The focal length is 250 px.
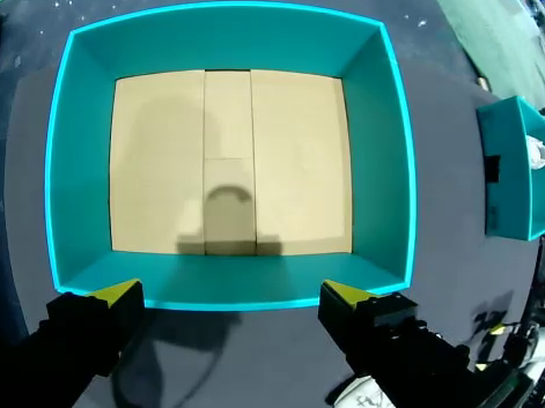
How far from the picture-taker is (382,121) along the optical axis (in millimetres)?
255

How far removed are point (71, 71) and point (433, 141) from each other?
1.856ft

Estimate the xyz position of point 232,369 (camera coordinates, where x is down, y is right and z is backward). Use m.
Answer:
(0.278, -0.059, -0.338)

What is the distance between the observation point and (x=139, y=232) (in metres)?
0.306

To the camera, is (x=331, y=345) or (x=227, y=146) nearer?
(x=227, y=146)

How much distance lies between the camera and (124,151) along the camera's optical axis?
0.297 m

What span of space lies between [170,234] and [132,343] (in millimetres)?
216

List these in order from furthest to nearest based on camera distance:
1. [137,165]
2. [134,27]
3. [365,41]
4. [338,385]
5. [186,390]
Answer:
[338,385]
[186,390]
[137,165]
[365,41]
[134,27]

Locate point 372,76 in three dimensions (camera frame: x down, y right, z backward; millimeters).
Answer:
(-154, 128, -257)

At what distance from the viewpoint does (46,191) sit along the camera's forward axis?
0.542ft

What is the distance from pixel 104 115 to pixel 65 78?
10.6 centimetres

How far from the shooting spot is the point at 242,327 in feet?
1.107

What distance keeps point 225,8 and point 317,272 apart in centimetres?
30.4

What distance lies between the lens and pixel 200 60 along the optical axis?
0.926 feet

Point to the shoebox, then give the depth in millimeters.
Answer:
(229, 157), 321 millimeters

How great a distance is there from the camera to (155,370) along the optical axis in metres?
0.318

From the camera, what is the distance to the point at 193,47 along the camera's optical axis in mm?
251

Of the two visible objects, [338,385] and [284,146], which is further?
[338,385]
